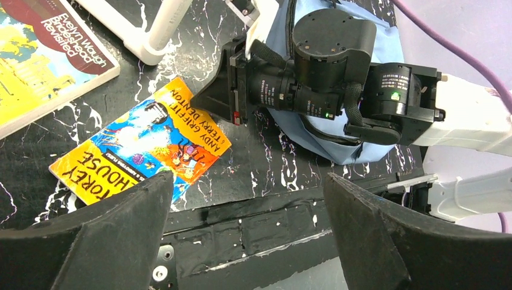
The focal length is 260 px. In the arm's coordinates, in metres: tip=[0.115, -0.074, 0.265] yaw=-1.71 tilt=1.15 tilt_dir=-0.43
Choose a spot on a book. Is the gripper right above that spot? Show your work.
Book: at (57, 63)
Spot straight below the gripper: (151, 189)
Gap right in the picture ≈ -0.121 m
Gap up in the picture ≈ 0.144 m
Picture right, in the arm's axes = (cos(yaw), sin(yaw)) = (cos(-1.71), sin(-1.71)) = (-0.139, -0.990)
Picture up, in the arm's axes = (-sin(yaw), cos(yaw)) = (0.990, -0.139)
Move = gap right × picture right + gap up × picture up = -0.121 × (-0.139, -0.990) + 0.144 × (0.990, -0.139) = (0.159, 0.100) m
New position = tip + move = (0.115, -0.074) + (0.159, 0.100) = (0.274, 0.026) m
Length of the move = √(0.159² + 0.100²) = 0.188 m
Lined up (within 0.02 m)? 0.188 ≥ 0.02, so no
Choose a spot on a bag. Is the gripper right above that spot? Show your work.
Bag: at (313, 132)
Spot straight below the gripper: (151, 189)
Gap right in the picture ≈ 0.236 m
Gap up in the picture ≈ 0.096 m
Picture right, in the arm's axes = (cos(yaw), sin(yaw)) = (cos(-1.71), sin(-1.71)) = (-0.139, -0.990)
Picture up, in the arm's axes = (-sin(yaw), cos(yaw)) = (0.990, -0.139)
Move = gap right × picture right + gap up × picture up = 0.236 × (-0.139, -0.990) + 0.096 × (0.990, -0.139) = (0.062, -0.247) m
New position = tip + move = (0.115, -0.074) + (0.062, -0.247) = (0.177, -0.321) m
Length of the move = √(0.062² + (-0.247)²) = 0.255 m
Lined up (within 0.02 m)? 0.255 ≥ 0.02, so no
